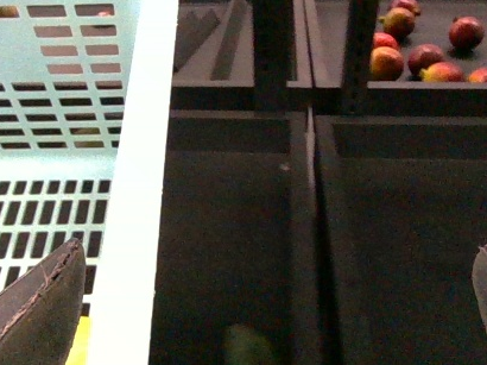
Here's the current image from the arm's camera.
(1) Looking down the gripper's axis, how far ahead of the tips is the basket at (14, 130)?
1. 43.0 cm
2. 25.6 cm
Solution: 2
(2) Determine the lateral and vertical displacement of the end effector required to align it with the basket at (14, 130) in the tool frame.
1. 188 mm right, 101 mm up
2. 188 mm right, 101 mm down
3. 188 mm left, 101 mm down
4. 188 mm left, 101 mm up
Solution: 3
